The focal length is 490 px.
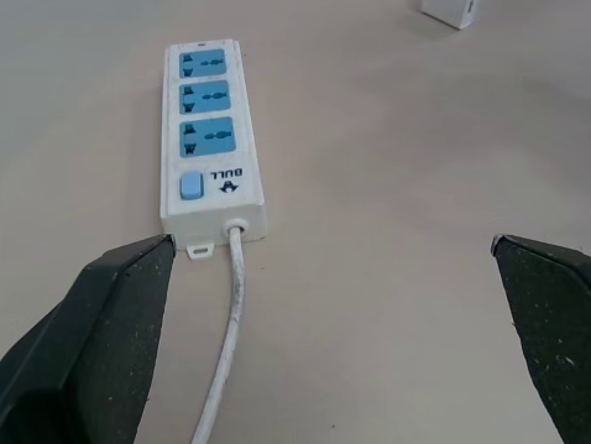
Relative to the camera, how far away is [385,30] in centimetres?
42.1

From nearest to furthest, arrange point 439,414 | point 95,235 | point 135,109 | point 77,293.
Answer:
point 77,293 < point 439,414 < point 95,235 < point 135,109

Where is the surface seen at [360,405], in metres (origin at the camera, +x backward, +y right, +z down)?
(-0.221, 0.029, 0.083)

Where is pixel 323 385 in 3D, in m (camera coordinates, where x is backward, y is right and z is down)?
(-0.226, 0.013, 0.076)

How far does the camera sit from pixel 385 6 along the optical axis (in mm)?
447

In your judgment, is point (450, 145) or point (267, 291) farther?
point (450, 145)

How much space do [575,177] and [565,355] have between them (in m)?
0.279

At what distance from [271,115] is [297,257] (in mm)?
125

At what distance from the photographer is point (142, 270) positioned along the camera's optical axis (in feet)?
0.272

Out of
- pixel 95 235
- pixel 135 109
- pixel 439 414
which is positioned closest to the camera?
pixel 439 414

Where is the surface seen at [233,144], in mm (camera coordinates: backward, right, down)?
(-276, -35, -44)

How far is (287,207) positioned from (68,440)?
9.34 inches

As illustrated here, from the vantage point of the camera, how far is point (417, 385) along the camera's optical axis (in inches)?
8.95

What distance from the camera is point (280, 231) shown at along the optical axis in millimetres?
283

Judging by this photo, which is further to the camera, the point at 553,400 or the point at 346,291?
the point at 346,291

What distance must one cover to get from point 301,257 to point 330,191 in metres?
0.053

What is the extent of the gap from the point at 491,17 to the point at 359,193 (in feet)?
0.817

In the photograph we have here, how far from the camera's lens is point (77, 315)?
0.066 m

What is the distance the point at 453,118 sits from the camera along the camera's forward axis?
34.7 centimetres

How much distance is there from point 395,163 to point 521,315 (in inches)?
9.16

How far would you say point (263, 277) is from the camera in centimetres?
26.3

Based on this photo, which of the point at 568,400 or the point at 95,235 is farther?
the point at 95,235

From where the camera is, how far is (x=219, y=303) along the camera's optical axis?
0.822 feet
